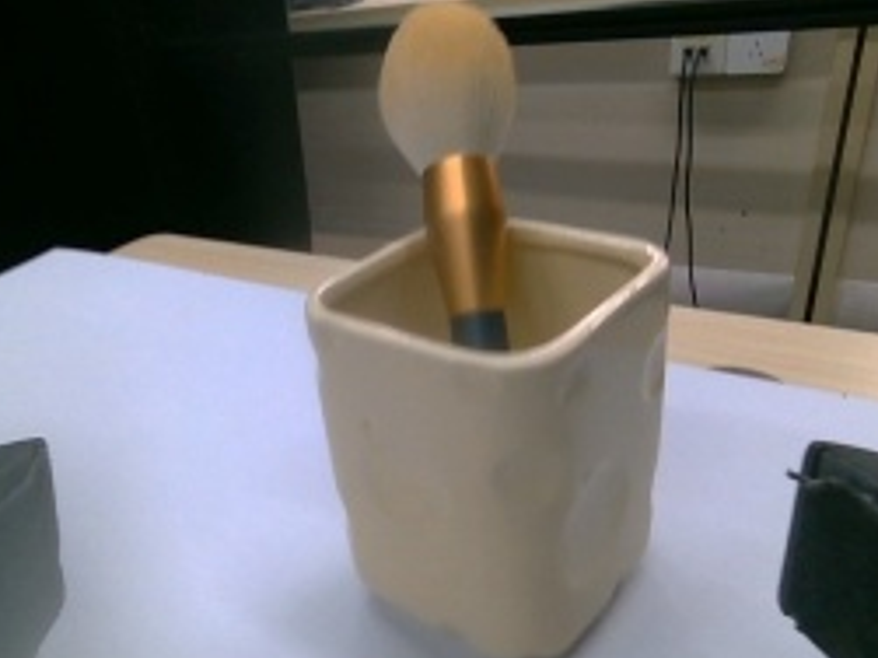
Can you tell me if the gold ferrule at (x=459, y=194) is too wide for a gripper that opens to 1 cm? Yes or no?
Yes.
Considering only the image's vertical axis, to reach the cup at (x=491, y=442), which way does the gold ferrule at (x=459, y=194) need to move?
Down.
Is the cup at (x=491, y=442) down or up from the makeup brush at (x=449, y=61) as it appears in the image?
Down.
